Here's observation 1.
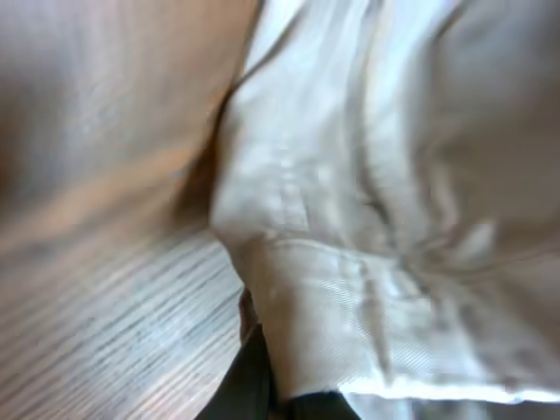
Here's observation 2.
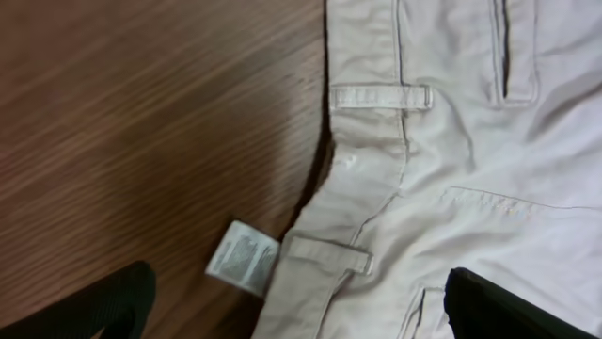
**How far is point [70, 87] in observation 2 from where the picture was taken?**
16.8 cm, roughly.

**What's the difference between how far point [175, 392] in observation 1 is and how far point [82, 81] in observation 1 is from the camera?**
Looks like 4.8 cm.

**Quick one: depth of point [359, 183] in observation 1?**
17.5 cm, roughly.

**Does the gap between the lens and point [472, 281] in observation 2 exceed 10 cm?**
no

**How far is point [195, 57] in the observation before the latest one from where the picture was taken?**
The depth is 13.2 cm.

